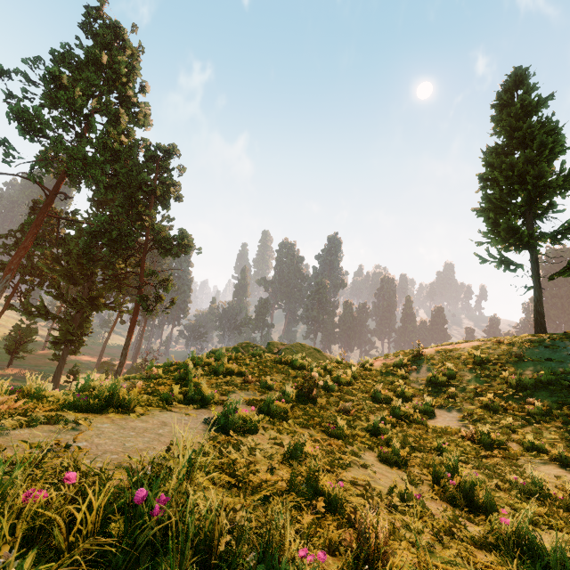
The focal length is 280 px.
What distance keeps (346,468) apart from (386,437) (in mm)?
2358

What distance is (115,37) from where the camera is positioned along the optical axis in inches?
1256

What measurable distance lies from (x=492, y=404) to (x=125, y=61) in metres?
45.0

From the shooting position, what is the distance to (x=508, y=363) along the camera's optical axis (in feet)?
35.3

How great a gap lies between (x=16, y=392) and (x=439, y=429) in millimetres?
9059

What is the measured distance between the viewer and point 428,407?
8.48 m

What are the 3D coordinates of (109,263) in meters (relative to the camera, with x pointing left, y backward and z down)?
(19.08, -30.92, -2.37)

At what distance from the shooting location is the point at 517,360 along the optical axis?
10.7 m

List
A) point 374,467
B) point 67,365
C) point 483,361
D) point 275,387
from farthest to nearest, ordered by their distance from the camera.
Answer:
point 67,365 > point 483,361 > point 275,387 > point 374,467

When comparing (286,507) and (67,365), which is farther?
(67,365)

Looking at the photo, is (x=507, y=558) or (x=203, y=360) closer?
(x=507, y=558)

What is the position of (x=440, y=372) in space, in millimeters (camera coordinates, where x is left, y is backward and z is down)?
(-6220, -11406, 3511)

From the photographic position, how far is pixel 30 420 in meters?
2.94

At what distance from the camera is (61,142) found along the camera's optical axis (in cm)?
2947

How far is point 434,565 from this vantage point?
1987mm

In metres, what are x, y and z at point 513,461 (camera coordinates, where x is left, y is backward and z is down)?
(-4.38, -5.47, 3.39)

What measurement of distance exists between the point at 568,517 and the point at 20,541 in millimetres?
5412

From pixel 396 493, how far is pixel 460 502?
0.95m

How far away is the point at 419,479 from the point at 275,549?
142 inches

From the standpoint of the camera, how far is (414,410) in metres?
8.63

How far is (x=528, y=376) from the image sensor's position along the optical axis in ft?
31.8

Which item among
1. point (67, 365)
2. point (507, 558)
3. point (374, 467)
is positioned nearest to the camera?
point (507, 558)

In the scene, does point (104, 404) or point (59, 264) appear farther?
point (59, 264)
